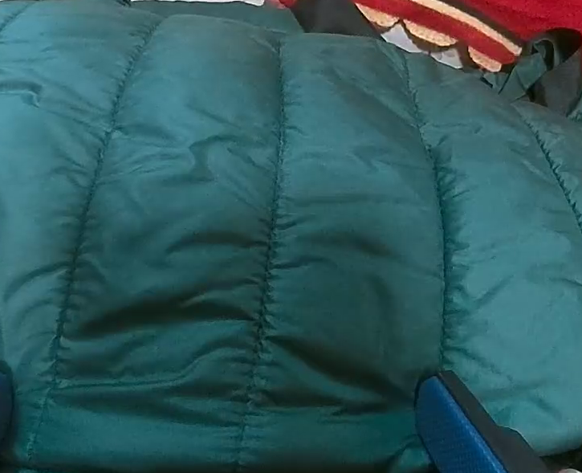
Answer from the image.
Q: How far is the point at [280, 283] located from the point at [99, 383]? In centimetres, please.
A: 4.2 centimetres
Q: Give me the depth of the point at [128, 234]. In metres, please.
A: 0.097 metres
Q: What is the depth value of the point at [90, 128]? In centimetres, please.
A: 10.7 centimetres
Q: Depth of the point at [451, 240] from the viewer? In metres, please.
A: 0.121 metres
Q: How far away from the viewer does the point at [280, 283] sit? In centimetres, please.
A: 10.2 centimetres
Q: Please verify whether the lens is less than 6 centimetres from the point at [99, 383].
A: No
